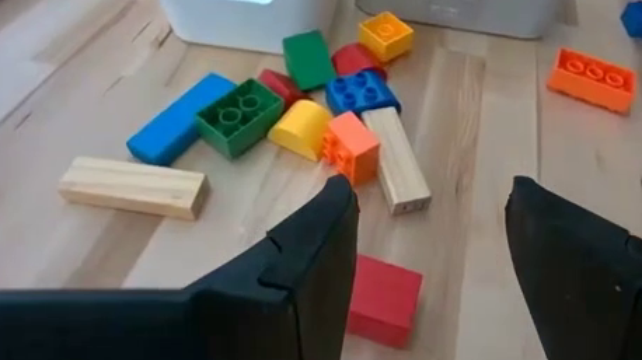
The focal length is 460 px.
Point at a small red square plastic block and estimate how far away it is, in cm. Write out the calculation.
Location: (386, 301)
Edge pixels: (378, 342), (391, 263)
Span in pixels = √((391 − 378)² + (342 − 263)²) = 80 px
Actual span ≈ 3.9 cm
Depth = focal length × actual span / span in pixels = 460 × 3.9 / 80 = 22.4 cm
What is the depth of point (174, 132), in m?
0.282
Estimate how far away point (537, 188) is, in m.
0.098
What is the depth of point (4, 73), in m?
0.318
